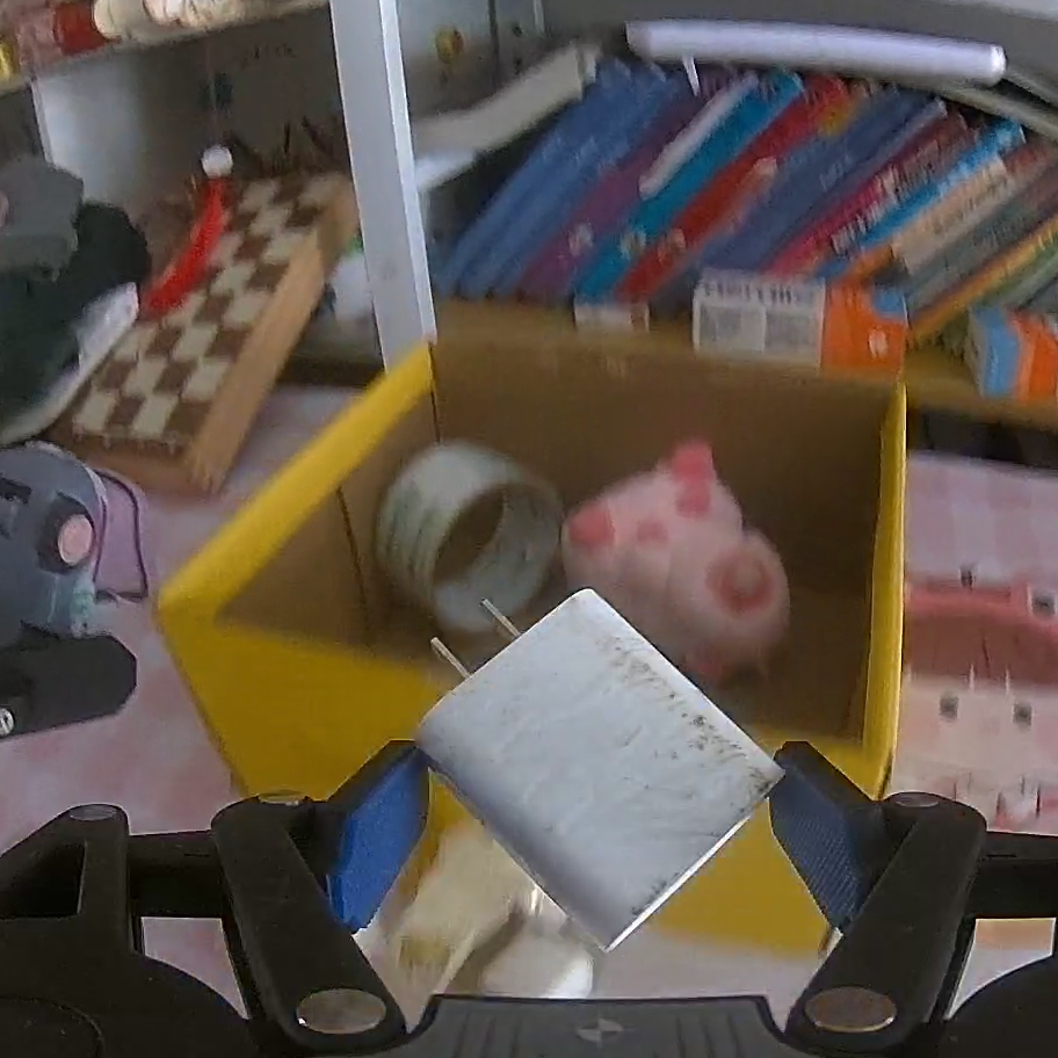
### Compared to 7 centimeters, is the white charger plug wider?
No

### Tell me which of the pink plush pig and the white charger plug is more distant from the lens.
The pink plush pig

